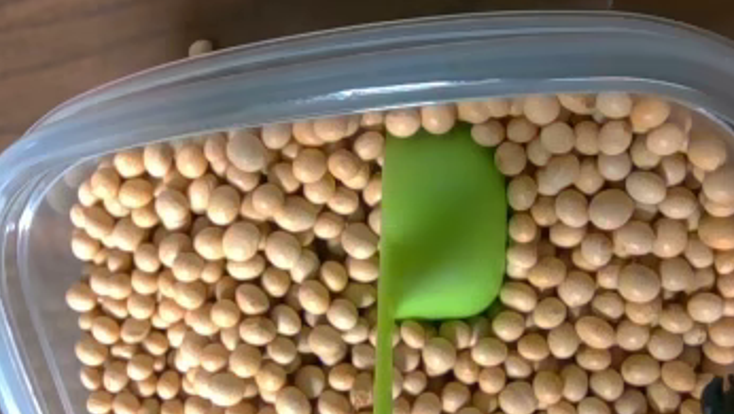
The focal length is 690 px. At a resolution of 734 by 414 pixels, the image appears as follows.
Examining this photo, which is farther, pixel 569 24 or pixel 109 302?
pixel 109 302

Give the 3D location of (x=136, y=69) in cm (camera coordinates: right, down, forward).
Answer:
(-6.4, -3.8, 19.0)

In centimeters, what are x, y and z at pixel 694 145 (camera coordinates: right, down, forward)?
(5.5, -1.0, 12.0)

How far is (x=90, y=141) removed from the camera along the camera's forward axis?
0.12 metres

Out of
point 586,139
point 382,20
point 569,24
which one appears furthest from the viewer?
point 382,20

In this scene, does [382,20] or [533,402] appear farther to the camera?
[382,20]

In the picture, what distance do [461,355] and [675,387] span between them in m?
0.04

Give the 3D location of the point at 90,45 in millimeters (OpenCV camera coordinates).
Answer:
(-78, -45, 190)

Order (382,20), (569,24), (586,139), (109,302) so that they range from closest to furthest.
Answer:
(569,24) < (586,139) < (109,302) < (382,20)

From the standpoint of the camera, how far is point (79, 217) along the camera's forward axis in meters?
0.14

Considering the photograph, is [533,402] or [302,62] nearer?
[302,62]

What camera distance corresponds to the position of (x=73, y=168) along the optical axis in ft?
0.43

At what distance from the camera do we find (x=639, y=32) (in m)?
0.10

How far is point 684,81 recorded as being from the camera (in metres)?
0.10

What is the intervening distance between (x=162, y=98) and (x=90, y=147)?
16mm

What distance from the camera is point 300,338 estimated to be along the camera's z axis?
144 millimetres

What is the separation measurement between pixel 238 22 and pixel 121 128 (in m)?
0.07

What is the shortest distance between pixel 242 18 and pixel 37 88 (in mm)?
69

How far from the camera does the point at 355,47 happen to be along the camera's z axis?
10.7 centimetres

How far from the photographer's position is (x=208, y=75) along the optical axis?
113mm

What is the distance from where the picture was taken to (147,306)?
0.15m

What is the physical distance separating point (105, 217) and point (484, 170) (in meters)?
0.08
